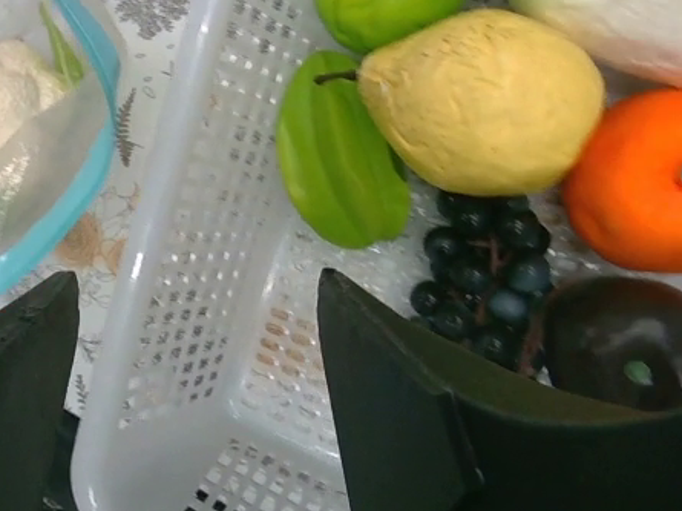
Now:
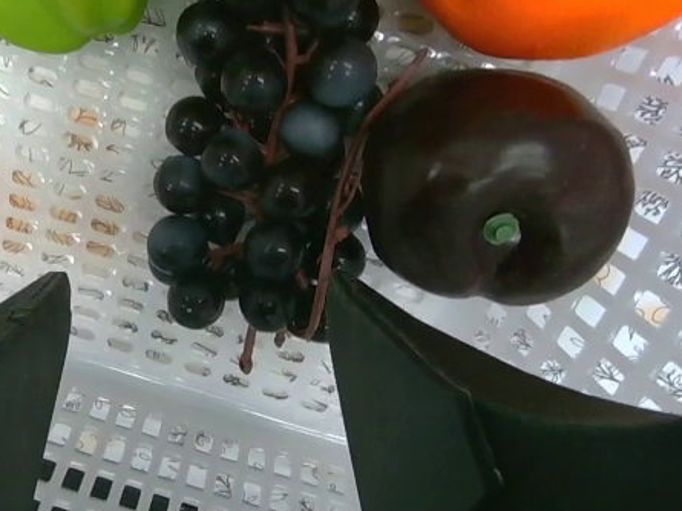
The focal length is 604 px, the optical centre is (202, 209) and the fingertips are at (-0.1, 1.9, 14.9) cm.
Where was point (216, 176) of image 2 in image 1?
[445, 330]
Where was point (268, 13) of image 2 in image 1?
[482, 235]
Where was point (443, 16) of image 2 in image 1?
[592, 244]
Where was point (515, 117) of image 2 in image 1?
[641, 305]
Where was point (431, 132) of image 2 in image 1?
[587, 310]
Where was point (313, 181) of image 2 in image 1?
[508, 339]
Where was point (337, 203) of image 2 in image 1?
[525, 354]
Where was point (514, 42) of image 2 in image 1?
[634, 261]
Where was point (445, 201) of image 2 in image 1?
[598, 351]
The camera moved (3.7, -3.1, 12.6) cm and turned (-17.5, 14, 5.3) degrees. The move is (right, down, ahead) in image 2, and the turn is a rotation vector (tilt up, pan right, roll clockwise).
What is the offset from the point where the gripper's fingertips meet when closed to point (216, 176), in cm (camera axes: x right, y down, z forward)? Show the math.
Same point in image 1: (445, 330)
Lens distortion: small
Without the rotation = (445, 330) rotated by (17.5, -14, -5.3) degrees = (285, 127)
Disparity in x = 285 - 216 = 69 px
Pixels from centre = 285 - 202 = 83 px
Depth = (focal length * move right - pixels from centre * move ahead) / disparity = (604 * 3.7 - 83 * 12.6) / 69 = (2234.8 - 1045.8) / 69 = 1189 / 69 = 17.2 cm
Right of the camera = (x - centre x) * depth / focal length = (216 - 202) * 17.2 / 604 = 0.4 cm
Down from the camera = (y - centre y) * depth / focal length = (176 - 209) * 17.2 / 604 = -0.9 cm
From the fingertips = (right, down, depth) - fingertips = (0.4, -0.9, 17.2) - (-0.1, 1.9, 14.9) = (0.5, -2.8, 2.3) cm
Would closing now pinch that exact spot? no
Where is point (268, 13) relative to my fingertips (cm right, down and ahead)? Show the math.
Same point in image 1: (482, 235)
Lens distortion: small
Without the rotation = (482, 235) rotated by (17.5, -14, -5.3) degrees = (317, 33)
Disparity in x = 317 - 268 = 49 px
Pixels from centre = 317 - 202 = 115 px
Depth = (focal length * move right - pixels from centre * move ahead) / disparity = (604 * 3.7 - 115 * 12.6) / 49 = (2234.8 - 1449) / 49 = 785.8 / 49 = 16.0 cm
Right of the camera = (x - centre x) * depth / focal length = (268 - 202) * 16.0 / 604 = 1.7 cm
Down from the camera = (y - centre y) * depth / focal length = (13 - 209) * 16.0 / 604 = -5.2 cm
From the fingertips = (right, down, depth) - fingertips = (1.7, -5.2, 16.0) - (-0.1, 1.9, 14.9) = (1.8, -7.1, 1.1) cm
Would closing now pinch that exact spot? no
